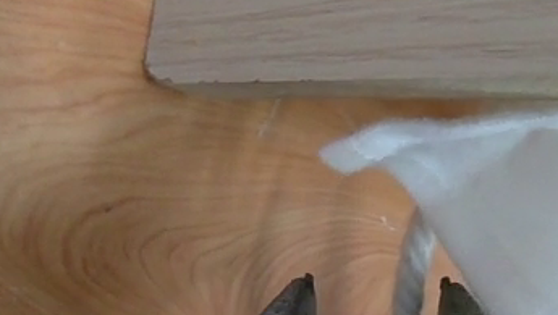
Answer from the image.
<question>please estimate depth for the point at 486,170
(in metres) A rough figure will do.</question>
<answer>around 0.11 m</answer>
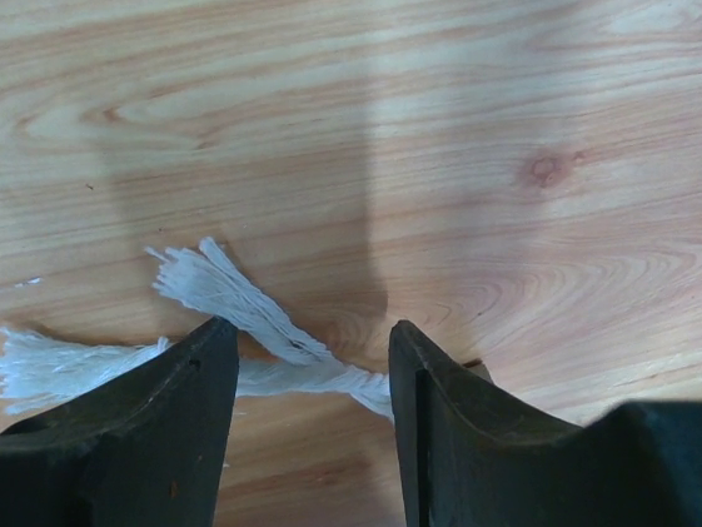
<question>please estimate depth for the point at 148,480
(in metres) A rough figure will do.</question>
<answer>around 0.08 m</answer>
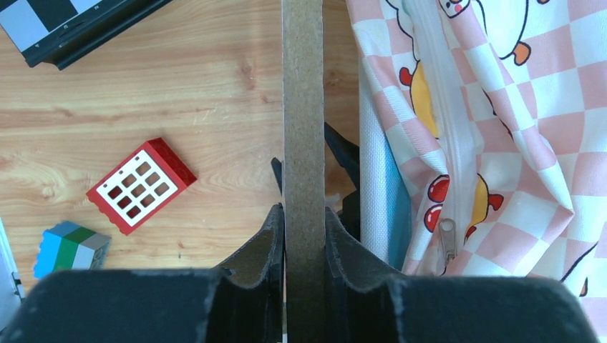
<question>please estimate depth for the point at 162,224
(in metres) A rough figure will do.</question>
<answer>around 0.38 m</answer>
